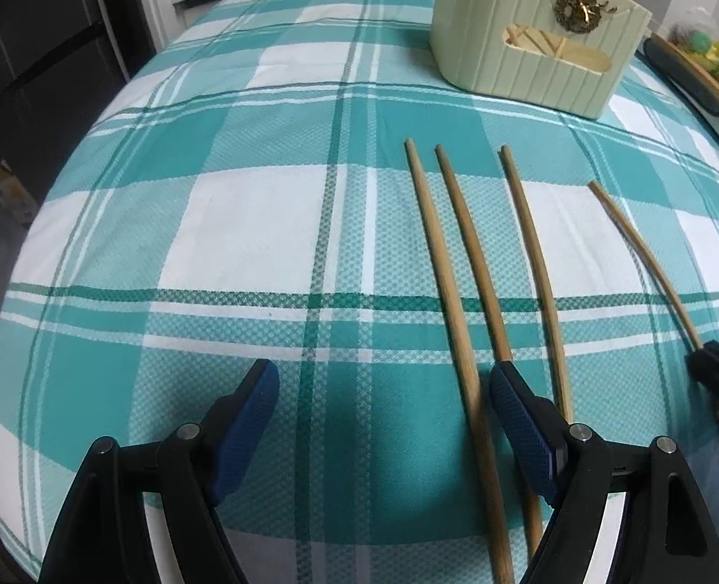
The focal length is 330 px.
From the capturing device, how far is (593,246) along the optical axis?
143mm

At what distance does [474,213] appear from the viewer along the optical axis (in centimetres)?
15.3

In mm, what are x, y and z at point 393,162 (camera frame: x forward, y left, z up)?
(167, -18, 70)

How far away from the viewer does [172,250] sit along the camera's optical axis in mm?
145

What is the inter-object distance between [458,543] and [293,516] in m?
0.060

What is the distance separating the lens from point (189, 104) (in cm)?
20.3

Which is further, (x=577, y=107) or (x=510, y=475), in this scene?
(x=577, y=107)

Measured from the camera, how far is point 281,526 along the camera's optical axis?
9.4cm

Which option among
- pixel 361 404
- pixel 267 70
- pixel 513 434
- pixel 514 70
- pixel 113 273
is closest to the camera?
pixel 513 434

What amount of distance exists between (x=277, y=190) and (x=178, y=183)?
66mm

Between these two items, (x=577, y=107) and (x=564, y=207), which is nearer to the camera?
(x=564, y=207)

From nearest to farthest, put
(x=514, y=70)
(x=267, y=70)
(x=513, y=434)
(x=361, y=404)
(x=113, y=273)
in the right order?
(x=513, y=434), (x=361, y=404), (x=113, y=273), (x=514, y=70), (x=267, y=70)

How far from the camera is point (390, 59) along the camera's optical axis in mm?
224

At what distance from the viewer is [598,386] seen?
0.368ft

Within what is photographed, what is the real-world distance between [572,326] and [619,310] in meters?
0.034

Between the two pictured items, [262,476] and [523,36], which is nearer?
[262,476]

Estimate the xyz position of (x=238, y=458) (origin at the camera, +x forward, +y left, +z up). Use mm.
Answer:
(77, 34, -46)

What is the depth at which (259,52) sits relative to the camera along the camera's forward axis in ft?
0.779

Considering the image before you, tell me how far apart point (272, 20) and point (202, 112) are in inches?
8.42

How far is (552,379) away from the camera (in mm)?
116

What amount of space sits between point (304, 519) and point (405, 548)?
0.037 meters

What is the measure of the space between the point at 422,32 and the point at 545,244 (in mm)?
276

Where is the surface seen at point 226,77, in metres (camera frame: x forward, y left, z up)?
(0.218, 0.117, 0.179)
